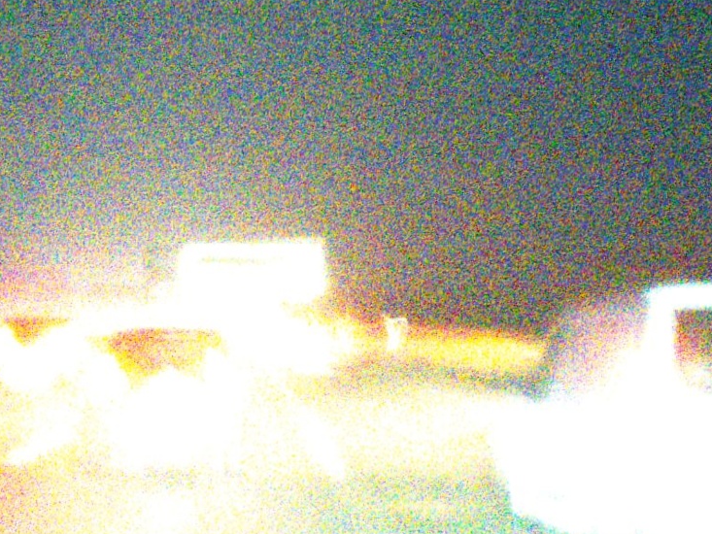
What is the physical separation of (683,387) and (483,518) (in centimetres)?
524

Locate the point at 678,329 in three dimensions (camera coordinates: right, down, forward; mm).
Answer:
(1701, 317, 8403)

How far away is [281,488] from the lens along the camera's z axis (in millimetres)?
14551

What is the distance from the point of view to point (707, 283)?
8.19 metres

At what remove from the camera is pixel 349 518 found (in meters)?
12.6

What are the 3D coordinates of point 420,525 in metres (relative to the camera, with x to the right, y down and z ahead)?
(0.50, 1.94, 12.33)

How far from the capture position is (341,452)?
1957cm

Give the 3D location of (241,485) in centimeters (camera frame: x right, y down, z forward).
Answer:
(-104, 189, 1413)

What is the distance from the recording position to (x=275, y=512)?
13.4m

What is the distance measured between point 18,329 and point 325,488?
13363mm

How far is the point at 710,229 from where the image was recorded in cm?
805

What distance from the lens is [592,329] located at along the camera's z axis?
10.5 meters

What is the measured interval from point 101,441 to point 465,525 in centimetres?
351

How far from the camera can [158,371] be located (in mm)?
14055

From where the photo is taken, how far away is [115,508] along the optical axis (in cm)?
1370
